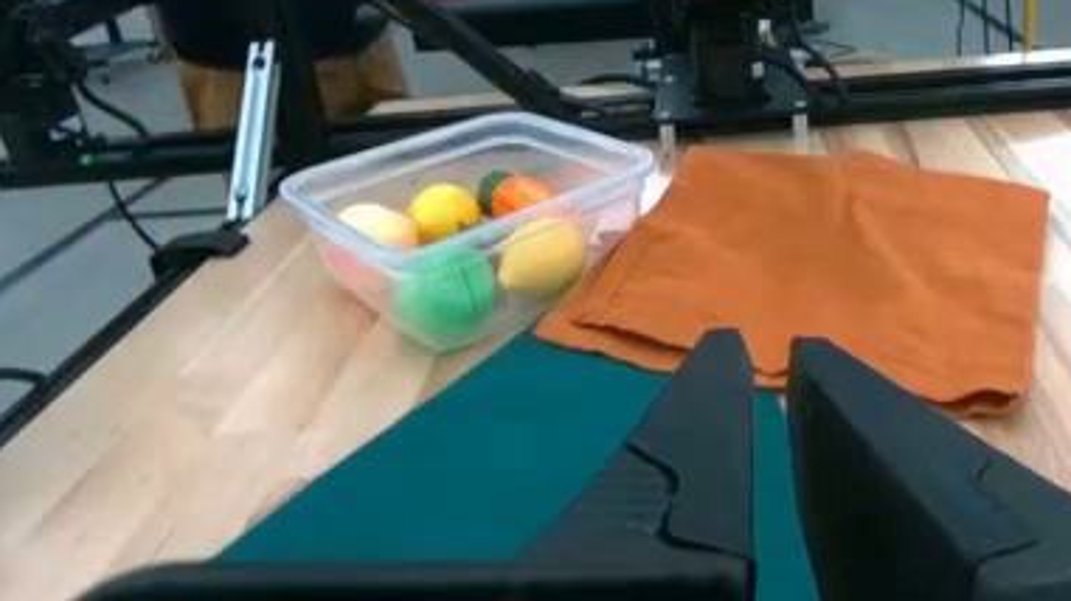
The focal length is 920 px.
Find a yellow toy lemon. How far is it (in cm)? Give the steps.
Pixel: (543, 251)
Opposite edges: (535, 296), (551, 217)
Span in the image = sqrt((551 - 535)^2 + (296 - 217)^2) = 81 px
Actual span ≈ 4.5 cm
Depth = focal length * actual span / span in the image = 920 * 4.5 / 81 = 51.1 cm
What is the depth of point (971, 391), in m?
0.39
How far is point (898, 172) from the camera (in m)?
0.59
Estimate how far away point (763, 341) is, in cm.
44.1
